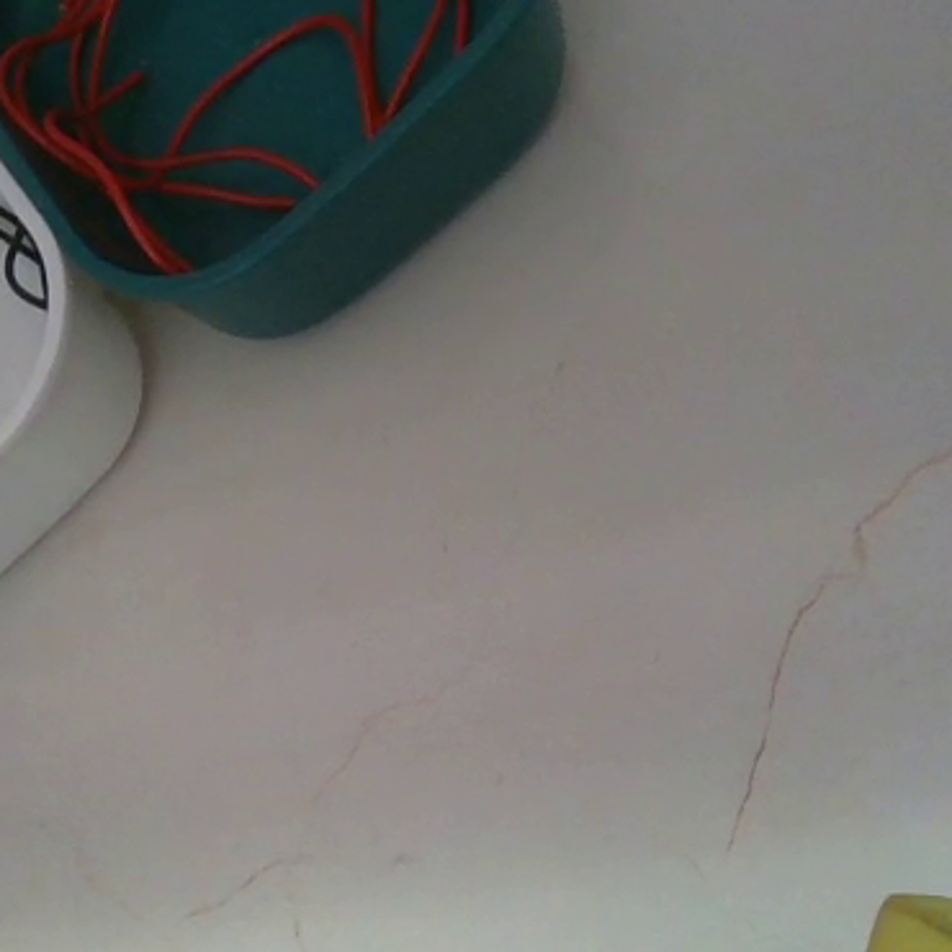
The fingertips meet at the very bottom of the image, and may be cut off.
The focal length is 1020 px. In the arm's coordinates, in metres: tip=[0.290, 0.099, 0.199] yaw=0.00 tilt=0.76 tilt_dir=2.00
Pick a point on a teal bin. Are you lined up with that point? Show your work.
Teal bin: at (271, 276)
Spot straight below the gripper: (627, 854)
Error right in the picture ≈ -0.078 m
Error up in the picture ≈ 0.151 m
Picture right, in the arm's axes = (cos(yaw), sin(yaw)) = (cos(0.00), sin(0.00)) = (1.000, 0.000)
Picture up, in the arm's axes = (-sin(yaw), cos(yaw)) = (0.000, 1.000)
Move = error right × picture right + error up × picture up = -0.078 × (1.000, 0.000) + 0.151 × (0.000, 1.000) = (-0.078, 0.151) m
New position = tip + move = (0.290, 0.099) + (-0.078, 0.151) = (0.212, 0.250) m
Length of the move = √((-0.078)² + 0.151²) = 0.170 m
Lined up (within 0.02 m)? 0.170 ≥ 0.02, so no
